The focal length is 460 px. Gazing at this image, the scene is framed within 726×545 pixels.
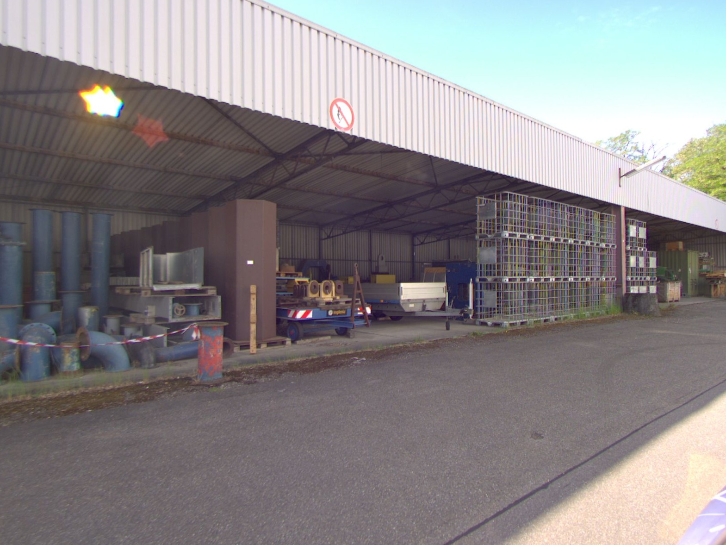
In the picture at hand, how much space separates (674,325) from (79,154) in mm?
17324

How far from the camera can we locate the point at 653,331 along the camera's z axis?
37.2ft

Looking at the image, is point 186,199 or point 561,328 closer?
point 561,328

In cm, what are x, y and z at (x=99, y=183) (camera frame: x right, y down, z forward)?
(-915, -296, 1588)

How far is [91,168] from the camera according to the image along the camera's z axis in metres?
14.5

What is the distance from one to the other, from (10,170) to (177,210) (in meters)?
6.85

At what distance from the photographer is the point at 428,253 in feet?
103

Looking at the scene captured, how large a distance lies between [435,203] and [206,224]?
50.3 feet

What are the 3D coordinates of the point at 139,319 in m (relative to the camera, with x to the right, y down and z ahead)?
(-4.00, 0.81, 8.20)

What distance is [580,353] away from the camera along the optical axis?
8356mm

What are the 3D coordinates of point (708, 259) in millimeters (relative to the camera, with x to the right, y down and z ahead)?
(26296, -962, 35106)

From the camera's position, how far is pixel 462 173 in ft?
59.8

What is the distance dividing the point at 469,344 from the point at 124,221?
52.4ft

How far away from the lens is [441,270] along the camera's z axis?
1639cm

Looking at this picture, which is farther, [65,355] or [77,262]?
[77,262]

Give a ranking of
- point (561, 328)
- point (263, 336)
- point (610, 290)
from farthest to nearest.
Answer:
point (610, 290) > point (561, 328) > point (263, 336)

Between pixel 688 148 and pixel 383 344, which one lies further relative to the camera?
pixel 688 148

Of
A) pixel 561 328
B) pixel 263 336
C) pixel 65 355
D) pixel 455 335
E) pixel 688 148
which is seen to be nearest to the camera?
pixel 65 355

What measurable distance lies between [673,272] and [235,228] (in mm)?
26869

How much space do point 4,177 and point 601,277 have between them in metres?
20.0

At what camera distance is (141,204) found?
19.2 m

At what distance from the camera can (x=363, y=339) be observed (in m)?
9.57

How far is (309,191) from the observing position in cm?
1893
